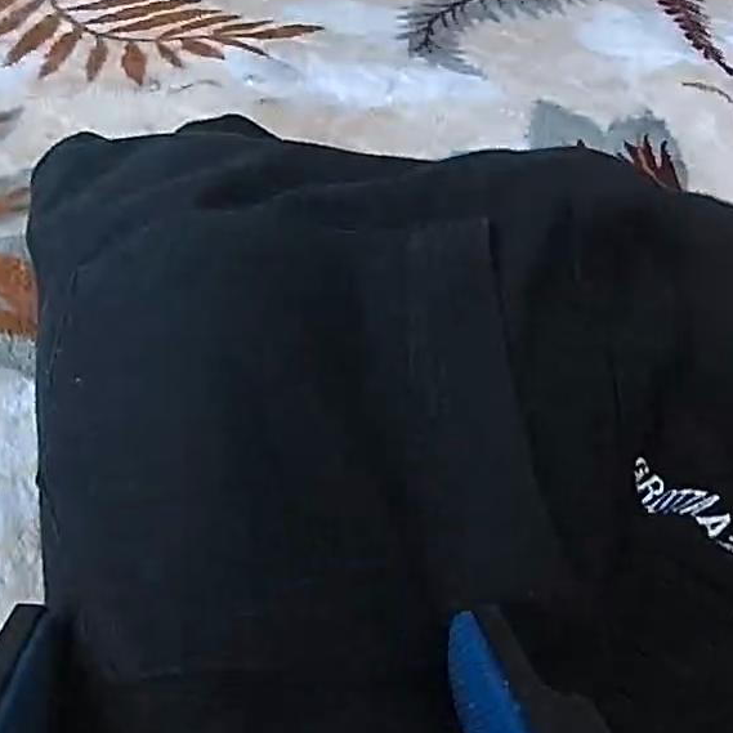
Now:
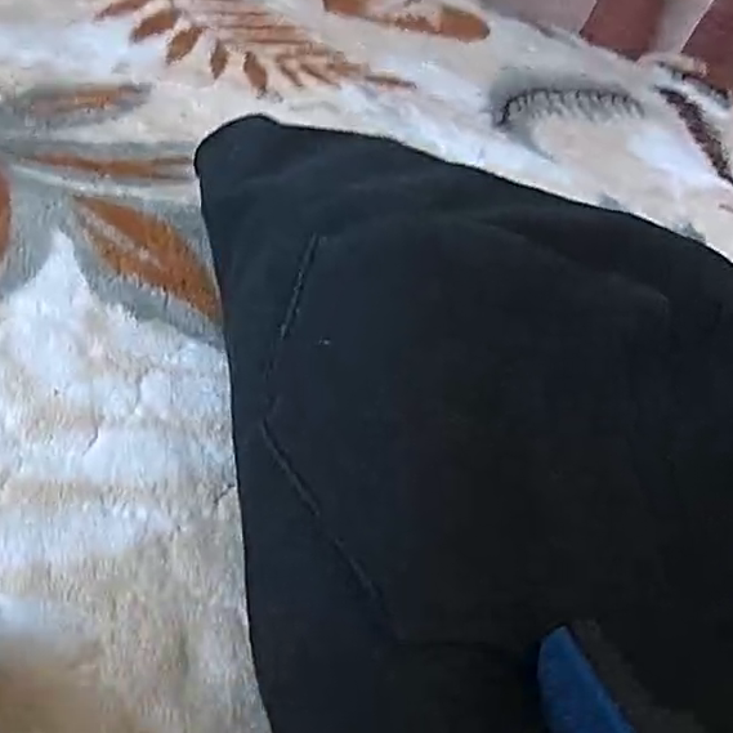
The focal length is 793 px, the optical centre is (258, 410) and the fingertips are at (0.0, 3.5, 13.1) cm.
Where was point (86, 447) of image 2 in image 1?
out of view
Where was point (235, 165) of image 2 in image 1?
[40, 199]
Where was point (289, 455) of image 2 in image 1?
[52, 501]
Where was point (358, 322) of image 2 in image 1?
[112, 357]
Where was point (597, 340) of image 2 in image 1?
[394, 311]
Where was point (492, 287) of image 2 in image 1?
[257, 283]
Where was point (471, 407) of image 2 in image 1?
[234, 416]
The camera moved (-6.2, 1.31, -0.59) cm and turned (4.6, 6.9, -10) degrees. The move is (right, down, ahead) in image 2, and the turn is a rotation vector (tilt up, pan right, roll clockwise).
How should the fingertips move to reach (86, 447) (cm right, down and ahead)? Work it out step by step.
In image 1: out of view, so can't triangulate
Depth by eye ≈ 15.5 cm
Right of the camera = (x - centre x) × depth / focal length = (86 - 258) × 15.5 / 793 = -3.4 cm
Down from the camera = (y - centre y) × depth / focal length = (447 - 410) × 15.5 / 793 = 0.7 cm
From the fingertips = (right, down, depth) - fingertips = (-3.4, 0.7, 15.5) - (0.0, 3.5, 13.1) = (-3.4, -2.8, 2.4) cm
Between the fingers? no
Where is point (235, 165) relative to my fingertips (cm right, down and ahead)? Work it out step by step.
In image 1: (40, 199)
Lens distortion: large, but it mostly cancels out here
Without the rotation = (40, 199) rotated by (-4.6, -6.9, 10) degrees = (-25, 216)
Shift in x = -25 - 235 = -260 px
Pixels from centre = -25 - 258 = -283 px
Depth = (focal length × move right - pixels from centre × move ahead) / shift = (793 × (-6.2) - (-283) × (-0.59)) / (-260) = (-4916.6 - 166.97) / (-260) = -5083.57 / (-260) = 19.6 cm
Right of the camera ≈ -0.6 cm
Down from the camera ≈ -6.3 cm
From the fingertips = (right, down, depth) - fingertips = (-0.6, -6.3, 19.6) - (0.0, 3.5, 13.1) = (-0.6, -9.8, 6.5) cm
Between the fingers? no
